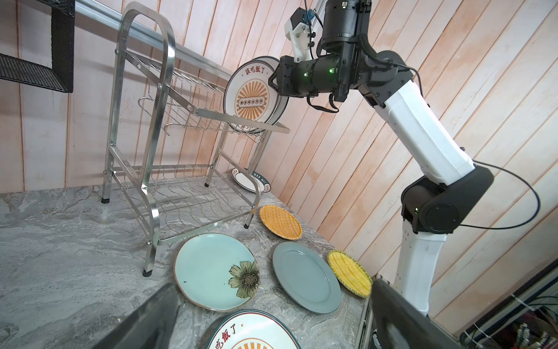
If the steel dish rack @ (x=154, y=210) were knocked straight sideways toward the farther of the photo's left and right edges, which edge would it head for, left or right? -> Right.
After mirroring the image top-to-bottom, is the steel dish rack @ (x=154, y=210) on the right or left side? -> Left.
